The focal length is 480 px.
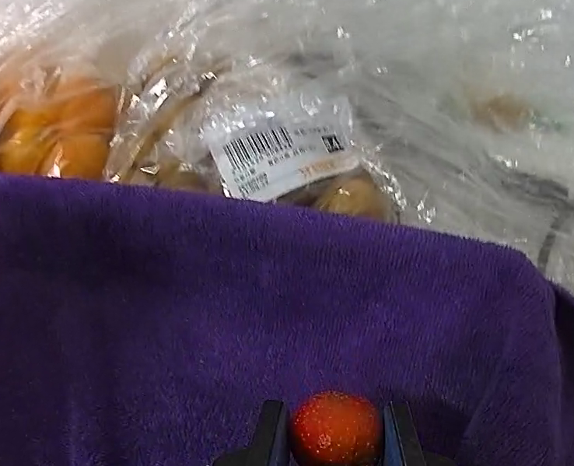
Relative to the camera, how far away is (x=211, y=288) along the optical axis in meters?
0.15

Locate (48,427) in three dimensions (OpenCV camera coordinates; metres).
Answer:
(-0.078, 0.059, 0.131)

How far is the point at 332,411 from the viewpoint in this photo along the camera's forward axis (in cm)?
10.6

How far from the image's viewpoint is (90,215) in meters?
0.16

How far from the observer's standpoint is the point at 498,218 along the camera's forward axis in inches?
6.67

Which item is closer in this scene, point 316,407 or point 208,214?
point 316,407

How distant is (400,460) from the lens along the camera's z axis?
8.5cm

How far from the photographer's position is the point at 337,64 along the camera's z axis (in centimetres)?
17.5

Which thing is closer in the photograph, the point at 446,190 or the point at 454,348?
the point at 454,348

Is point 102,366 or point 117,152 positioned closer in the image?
point 102,366

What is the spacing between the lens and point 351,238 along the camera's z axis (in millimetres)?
136

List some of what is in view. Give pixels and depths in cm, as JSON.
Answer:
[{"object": "much smaller fruit", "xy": [336, 436], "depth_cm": 10.2}]

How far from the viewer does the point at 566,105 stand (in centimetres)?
18.4

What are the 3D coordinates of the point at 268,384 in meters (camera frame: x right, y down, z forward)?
(-0.006, 0.045, 0.138)

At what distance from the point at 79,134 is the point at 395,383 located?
0.17m

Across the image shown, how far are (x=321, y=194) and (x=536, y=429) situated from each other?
101 millimetres

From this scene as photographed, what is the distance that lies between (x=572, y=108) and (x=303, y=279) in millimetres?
147

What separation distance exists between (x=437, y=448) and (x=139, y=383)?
92 millimetres
